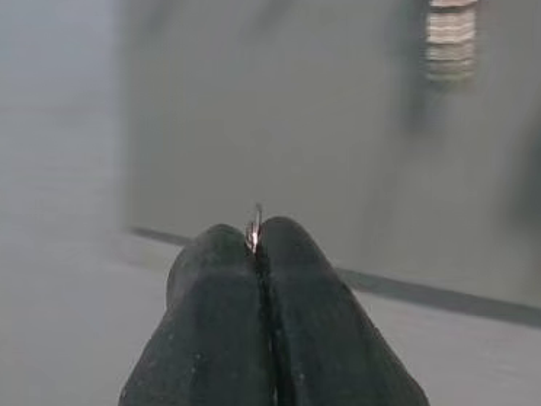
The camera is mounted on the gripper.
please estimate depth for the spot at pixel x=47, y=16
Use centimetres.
31.6 cm
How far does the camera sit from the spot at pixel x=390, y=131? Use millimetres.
246 mm
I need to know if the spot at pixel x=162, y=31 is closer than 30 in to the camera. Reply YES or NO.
YES
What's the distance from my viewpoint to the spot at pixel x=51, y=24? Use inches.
12.4 in
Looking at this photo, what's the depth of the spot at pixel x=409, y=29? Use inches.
9.1 in
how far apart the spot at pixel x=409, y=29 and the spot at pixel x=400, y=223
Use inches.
3.1 in
